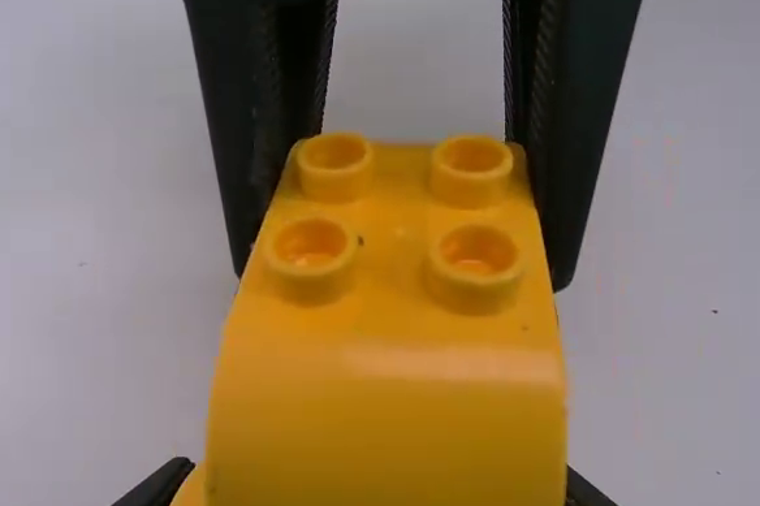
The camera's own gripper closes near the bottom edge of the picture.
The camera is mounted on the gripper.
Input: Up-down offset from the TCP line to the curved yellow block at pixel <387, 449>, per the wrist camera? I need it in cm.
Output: up: 4.1 centimeters
